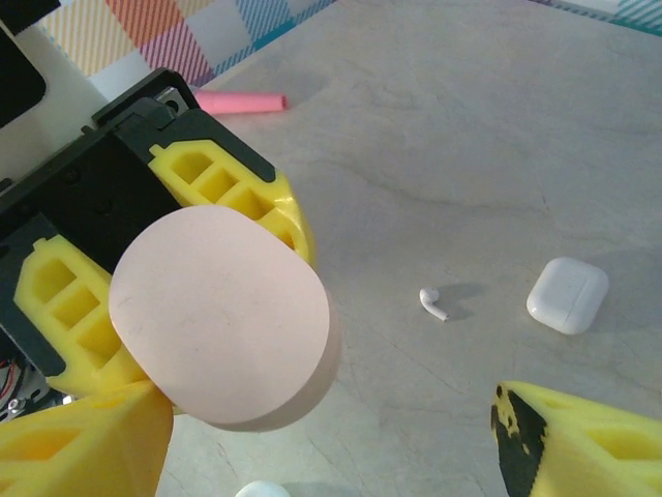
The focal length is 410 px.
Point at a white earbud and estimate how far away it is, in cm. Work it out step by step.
Position in the image: (428, 295)
Edges: (426, 288), (438, 317)
Span in pixels = sqrt((438 - 426)^2 + (317 - 288)^2) = 31 px
Real span: about 2.5 cm
Distance from the camera = focal length * real span / span in pixels = 410 * 2.5 / 31 = 33.1 cm
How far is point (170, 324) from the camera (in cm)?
8.8
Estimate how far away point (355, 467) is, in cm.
29.2
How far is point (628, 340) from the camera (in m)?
0.290
